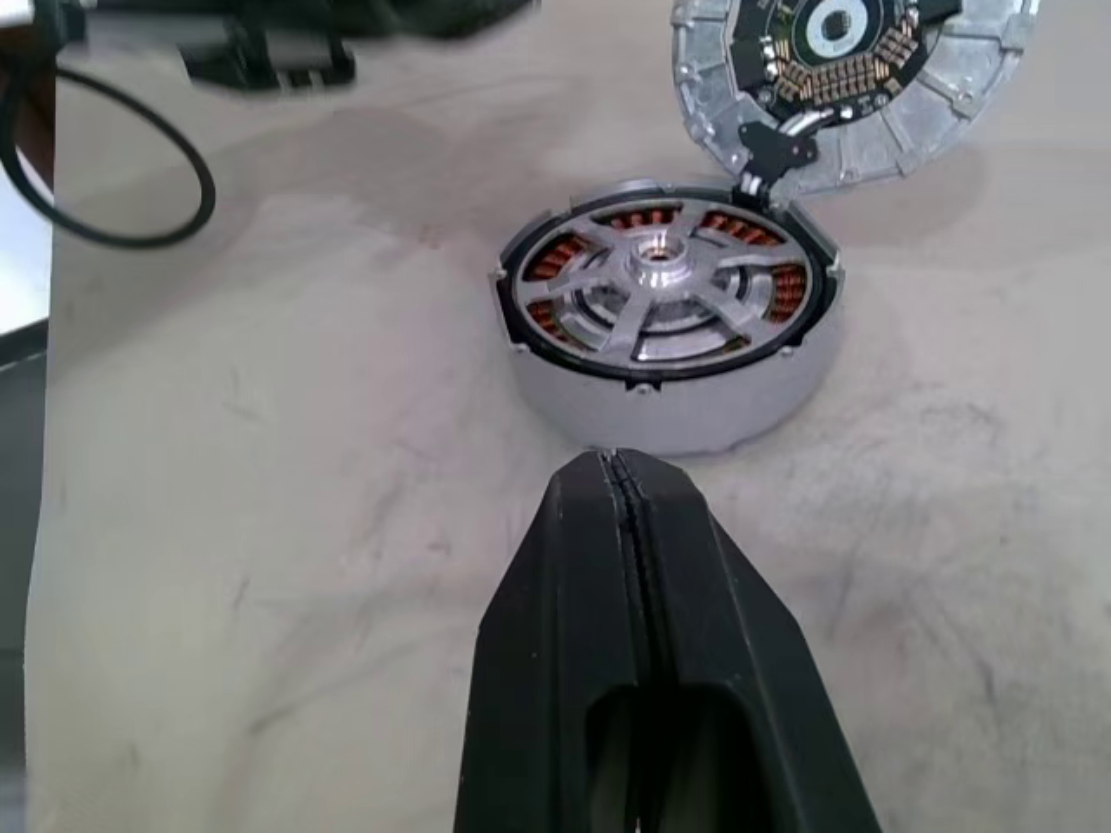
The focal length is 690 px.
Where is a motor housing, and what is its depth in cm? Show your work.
Location: (670, 373)
Opposite edges: (500, 308), (835, 330)
Size in pixels = √((835 − 500)² + (330 − 308)²) = 336 px
Physical size ≈ 8.7 cm
Depth = focal length × physical size ÷ size in pixels = 690 × 8.7 ÷ 336 = 17.9 cm
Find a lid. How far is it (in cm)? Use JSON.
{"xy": [851, 78], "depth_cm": 19.0}
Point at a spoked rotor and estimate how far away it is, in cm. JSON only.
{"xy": [657, 285], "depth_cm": 18.4}
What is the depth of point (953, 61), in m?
0.179
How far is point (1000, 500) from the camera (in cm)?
15.1
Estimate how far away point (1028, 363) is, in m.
0.174
